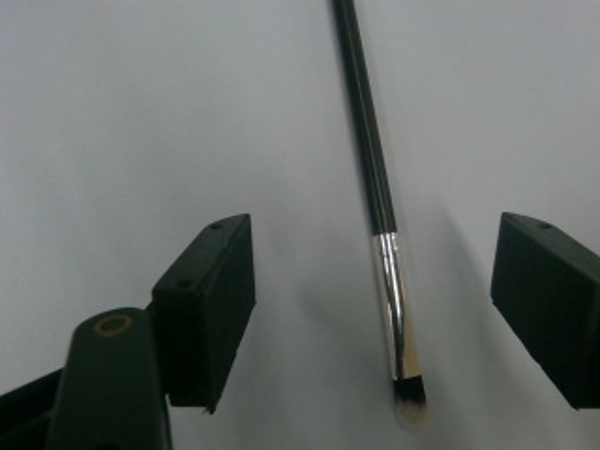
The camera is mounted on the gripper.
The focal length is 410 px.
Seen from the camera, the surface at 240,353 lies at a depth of 12.3 cm.
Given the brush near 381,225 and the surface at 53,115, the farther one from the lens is the surface at 53,115.
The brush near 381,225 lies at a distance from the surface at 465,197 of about 2.7 cm.
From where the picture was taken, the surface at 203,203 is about 13.1 cm away.
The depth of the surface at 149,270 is 13.0 cm.
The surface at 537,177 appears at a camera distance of 11.8 cm.
